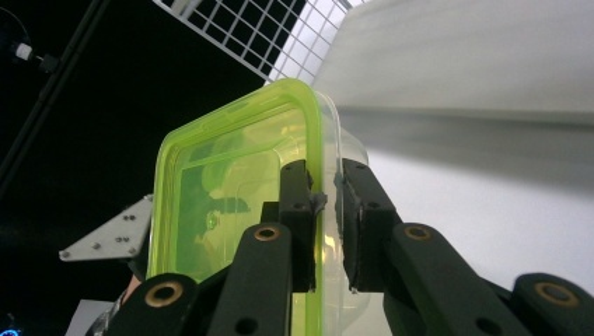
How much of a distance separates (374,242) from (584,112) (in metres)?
0.165

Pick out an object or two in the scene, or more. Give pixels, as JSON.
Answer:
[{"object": "square container", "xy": [231, 182]}]

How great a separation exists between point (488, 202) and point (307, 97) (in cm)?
14.9

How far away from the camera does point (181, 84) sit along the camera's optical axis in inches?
44.52

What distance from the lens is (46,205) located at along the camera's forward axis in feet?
3.289

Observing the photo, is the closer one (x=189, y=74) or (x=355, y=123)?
(x=355, y=123)

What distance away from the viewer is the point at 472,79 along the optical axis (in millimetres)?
222

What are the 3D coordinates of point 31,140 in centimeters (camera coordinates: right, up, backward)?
(-82.6, 8.4, -94.3)

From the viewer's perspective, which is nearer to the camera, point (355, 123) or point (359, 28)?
point (355, 123)

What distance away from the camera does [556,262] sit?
0.519ft

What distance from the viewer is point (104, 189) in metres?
1.083

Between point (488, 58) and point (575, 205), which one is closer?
point (575, 205)

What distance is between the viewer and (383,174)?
0.892 feet

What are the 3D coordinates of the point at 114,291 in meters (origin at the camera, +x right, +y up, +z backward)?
(-0.715, -0.489, -1.187)

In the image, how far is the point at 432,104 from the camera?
0.791ft

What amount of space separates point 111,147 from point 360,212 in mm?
1196

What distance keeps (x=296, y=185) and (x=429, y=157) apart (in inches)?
7.31

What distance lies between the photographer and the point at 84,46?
952mm
